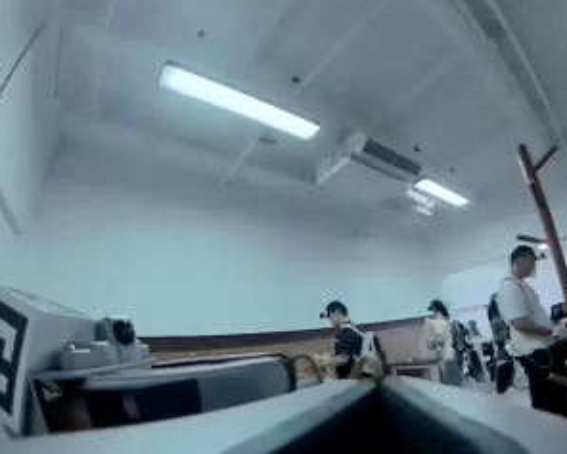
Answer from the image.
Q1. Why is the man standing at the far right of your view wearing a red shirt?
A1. His shirt isn't red; it is white or a very light colour.

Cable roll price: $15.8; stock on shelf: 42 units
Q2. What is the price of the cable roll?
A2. The cable roll costs $15.8.

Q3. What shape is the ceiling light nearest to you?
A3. It is a long, narrow rectangle.

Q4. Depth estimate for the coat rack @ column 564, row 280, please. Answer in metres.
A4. 0.48 meters.

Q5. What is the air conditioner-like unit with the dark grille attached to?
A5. The ceiling

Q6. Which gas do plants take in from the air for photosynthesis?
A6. Carbon dioxide

